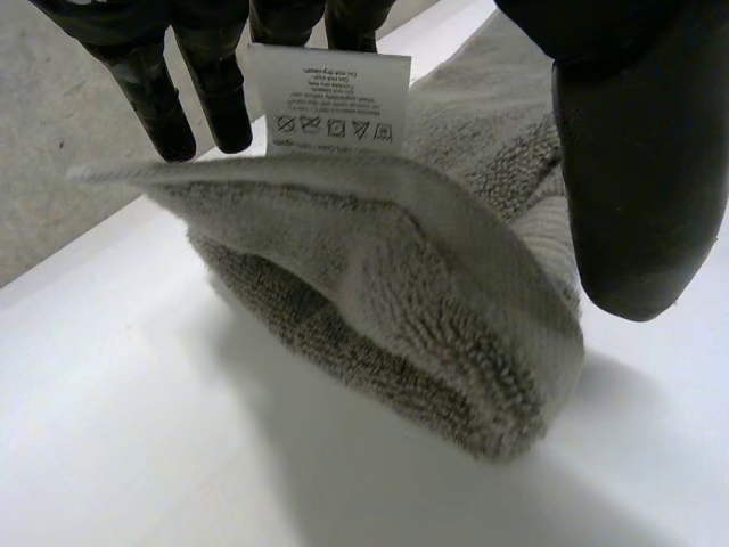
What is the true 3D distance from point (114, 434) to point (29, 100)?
Best guess: 0.502 meters.
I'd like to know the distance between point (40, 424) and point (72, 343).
Roughly 0.071 meters.
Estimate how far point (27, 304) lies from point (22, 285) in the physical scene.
About 0.114 meters.
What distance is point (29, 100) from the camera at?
0.521 meters.
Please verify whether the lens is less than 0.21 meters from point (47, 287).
no
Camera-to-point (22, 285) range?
Roughly 0.499 meters.
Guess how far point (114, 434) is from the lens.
Depth: 0.212 meters.
